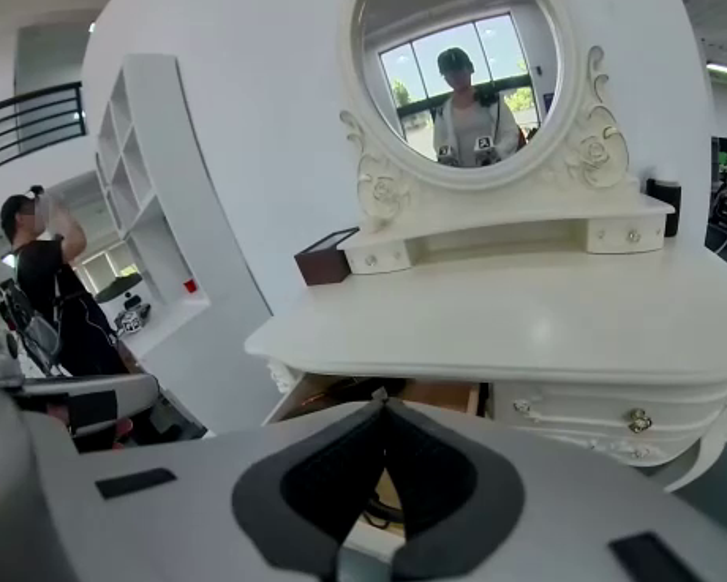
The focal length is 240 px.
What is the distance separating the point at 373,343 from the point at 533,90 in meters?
0.612

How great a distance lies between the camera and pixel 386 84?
0.467 metres

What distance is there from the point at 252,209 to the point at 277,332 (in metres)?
0.644

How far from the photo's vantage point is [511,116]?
1.285ft

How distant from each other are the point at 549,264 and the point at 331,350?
0.421 metres

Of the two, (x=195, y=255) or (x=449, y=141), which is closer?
(x=449, y=141)

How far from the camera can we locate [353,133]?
1.768ft

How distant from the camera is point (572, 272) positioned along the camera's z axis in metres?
0.320

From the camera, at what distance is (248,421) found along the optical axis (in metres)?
1.027

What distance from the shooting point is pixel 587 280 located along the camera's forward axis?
0.289m

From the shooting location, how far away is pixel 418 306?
1.332 feet

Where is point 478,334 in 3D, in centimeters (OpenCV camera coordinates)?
(15.1, 5.9, 29.4)

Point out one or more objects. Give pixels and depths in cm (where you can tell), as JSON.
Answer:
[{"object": "knob", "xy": [642, 423]}, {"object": "open drawer", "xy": [299, 397], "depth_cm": 41.2}]

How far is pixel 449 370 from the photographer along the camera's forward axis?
0.267m

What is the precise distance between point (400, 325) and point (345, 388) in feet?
0.529

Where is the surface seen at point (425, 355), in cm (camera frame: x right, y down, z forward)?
(8.0, 8.3, 29.7)

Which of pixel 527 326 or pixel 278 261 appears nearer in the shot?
pixel 527 326

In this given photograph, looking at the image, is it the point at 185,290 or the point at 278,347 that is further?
the point at 185,290
